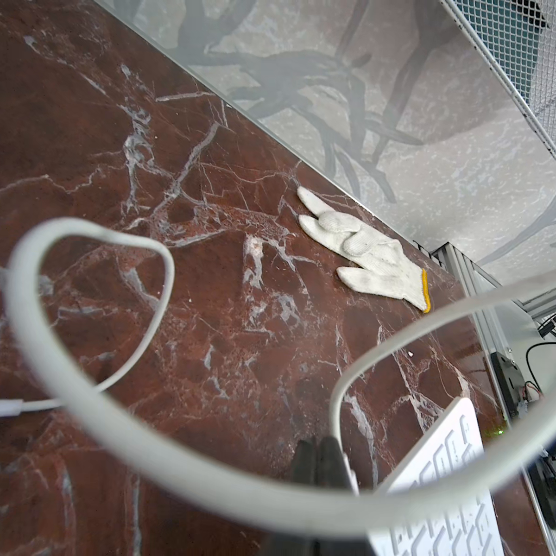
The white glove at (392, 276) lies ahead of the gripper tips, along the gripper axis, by 27.5 centimetres.
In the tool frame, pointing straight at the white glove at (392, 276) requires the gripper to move down.
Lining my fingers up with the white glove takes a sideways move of 9.1 centimetres to the right.
